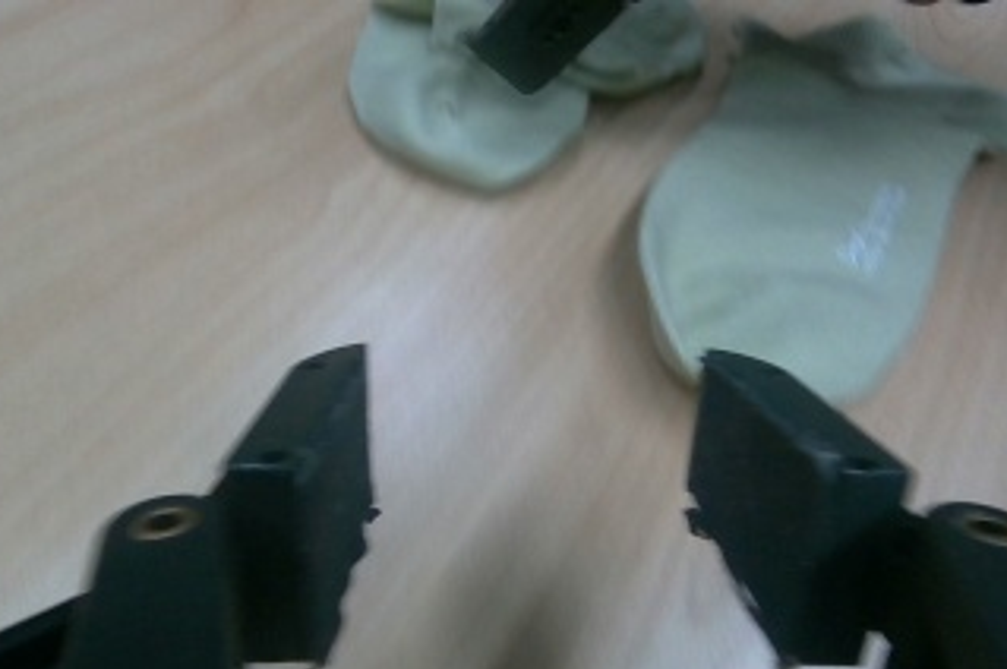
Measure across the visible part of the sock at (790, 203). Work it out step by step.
Physical size ≈ 7.9 cm
Edge pixels: (688, 144), (928, 284)
Size in the image = √((928 - 688)² + (284 - 144)²) = 278 px
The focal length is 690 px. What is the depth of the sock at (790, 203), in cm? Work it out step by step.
Depth = focal length · physical size / size in the image = 690 · 7.9 / 278 = 19.6 cm
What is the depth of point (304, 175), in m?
0.20
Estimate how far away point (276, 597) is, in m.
0.07
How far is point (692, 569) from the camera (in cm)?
13.7
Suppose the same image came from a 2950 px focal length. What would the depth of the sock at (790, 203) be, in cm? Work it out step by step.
Depth = focal length · physical size / size in the image = 2950 · 7.9 / 278 = 83.8 cm
